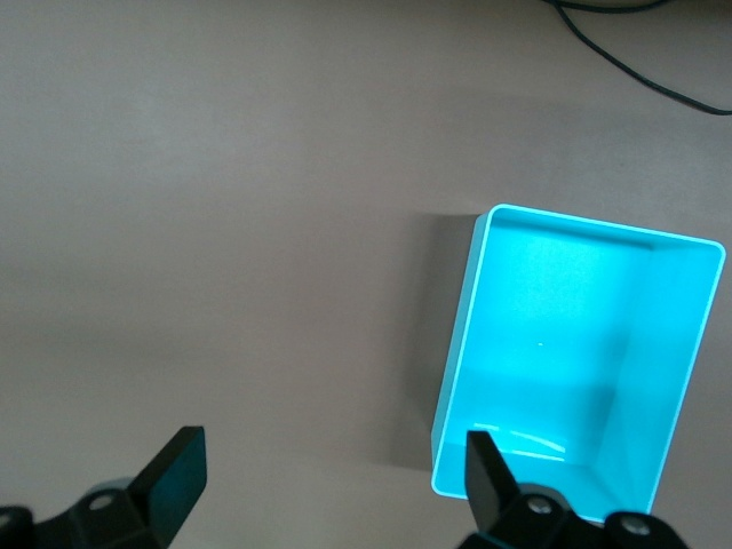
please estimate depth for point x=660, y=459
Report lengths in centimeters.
45.6 centimeters.
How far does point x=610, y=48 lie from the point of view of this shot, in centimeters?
50.7 centimeters.
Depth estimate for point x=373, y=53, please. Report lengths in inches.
20.3 inches.
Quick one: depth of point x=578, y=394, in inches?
22.2 inches.
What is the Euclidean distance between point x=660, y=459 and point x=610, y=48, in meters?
0.457 meters.
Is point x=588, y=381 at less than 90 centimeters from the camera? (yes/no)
Yes.
